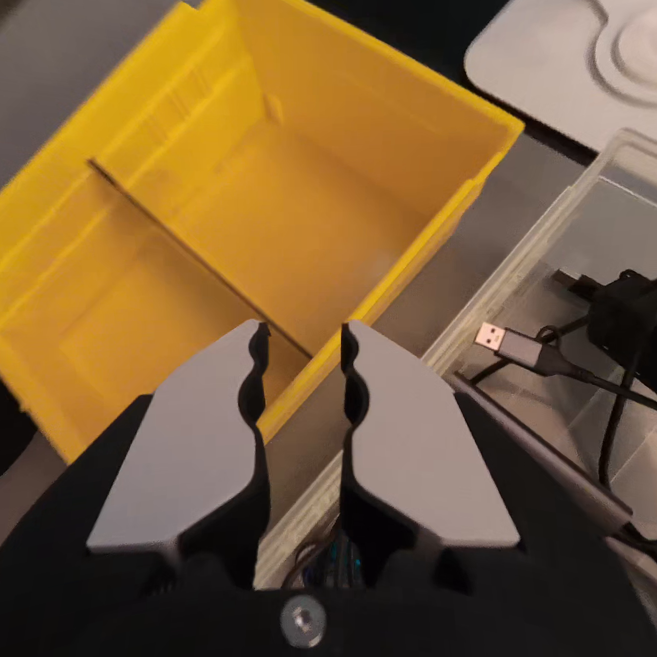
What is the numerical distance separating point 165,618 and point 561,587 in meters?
0.056

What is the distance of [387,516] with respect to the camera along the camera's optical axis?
0.066 metres

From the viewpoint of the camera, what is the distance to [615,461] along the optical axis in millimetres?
237

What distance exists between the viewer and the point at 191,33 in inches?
10.07

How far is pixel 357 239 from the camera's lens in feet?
0.976

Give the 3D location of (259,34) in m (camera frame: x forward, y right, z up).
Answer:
(0.269, -0.047, 0.192)

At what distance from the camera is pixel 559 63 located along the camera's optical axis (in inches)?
12.12

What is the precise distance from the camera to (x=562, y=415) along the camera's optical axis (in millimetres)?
248

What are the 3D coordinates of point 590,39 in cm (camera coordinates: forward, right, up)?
(30.9, 18.9, 20.8)

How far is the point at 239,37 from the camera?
0.923ft

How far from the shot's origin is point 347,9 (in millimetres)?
357

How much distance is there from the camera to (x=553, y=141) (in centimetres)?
29.8

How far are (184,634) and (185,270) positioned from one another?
29.4 centimetres

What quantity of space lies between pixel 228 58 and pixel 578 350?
0.308 metres

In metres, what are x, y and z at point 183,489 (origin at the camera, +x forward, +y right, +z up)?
(0.069, -0.027, -0.030)
